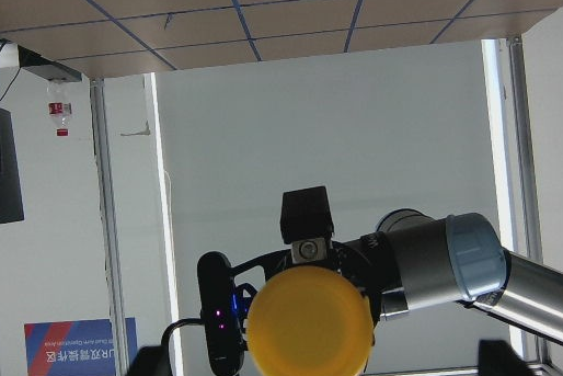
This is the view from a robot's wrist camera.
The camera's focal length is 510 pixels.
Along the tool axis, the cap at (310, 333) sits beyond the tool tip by 4.7 centimetres.
